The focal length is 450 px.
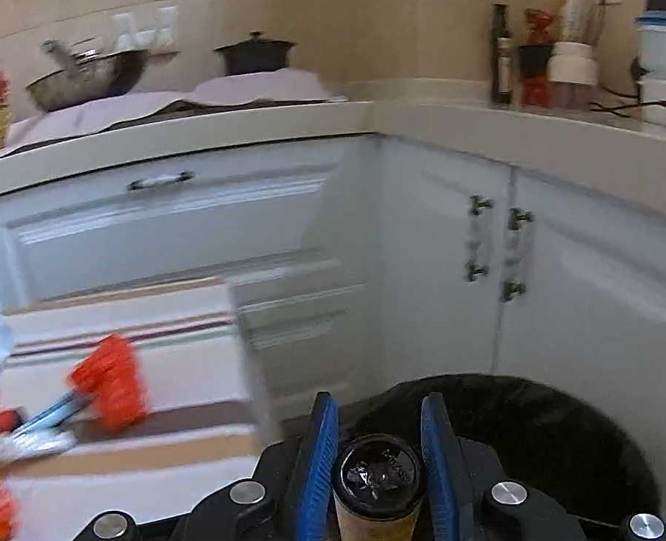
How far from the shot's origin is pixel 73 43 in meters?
1.05

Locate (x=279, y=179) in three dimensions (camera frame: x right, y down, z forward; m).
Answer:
(-0.102, -0.170, 0.835)

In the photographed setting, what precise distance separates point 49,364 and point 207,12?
3.791 ft

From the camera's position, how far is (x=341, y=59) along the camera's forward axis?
1298 millimetres

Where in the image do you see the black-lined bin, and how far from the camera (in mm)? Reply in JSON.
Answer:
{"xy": [563, 430], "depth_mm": 375}

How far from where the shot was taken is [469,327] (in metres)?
0.66

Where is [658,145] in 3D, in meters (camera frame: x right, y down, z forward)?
(0.250, -0.103, 0.278)

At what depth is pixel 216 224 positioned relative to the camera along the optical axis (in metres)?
0.83

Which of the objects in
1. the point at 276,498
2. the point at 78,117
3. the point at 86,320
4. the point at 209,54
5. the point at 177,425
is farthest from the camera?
the point at 209,54

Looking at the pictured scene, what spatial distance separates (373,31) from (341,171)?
1.556 feet

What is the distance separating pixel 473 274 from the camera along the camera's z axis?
589mm

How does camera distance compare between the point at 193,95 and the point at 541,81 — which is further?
the point at 541,81

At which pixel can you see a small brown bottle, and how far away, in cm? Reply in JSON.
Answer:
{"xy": [380, 501], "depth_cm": 9.3}

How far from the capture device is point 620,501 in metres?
0.29

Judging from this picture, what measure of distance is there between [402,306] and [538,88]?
584mm

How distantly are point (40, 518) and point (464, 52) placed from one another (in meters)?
1.05

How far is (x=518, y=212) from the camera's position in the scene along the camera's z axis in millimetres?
487

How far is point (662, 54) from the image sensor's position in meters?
0.55

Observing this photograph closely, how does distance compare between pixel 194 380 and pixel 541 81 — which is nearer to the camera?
pixel 194 380
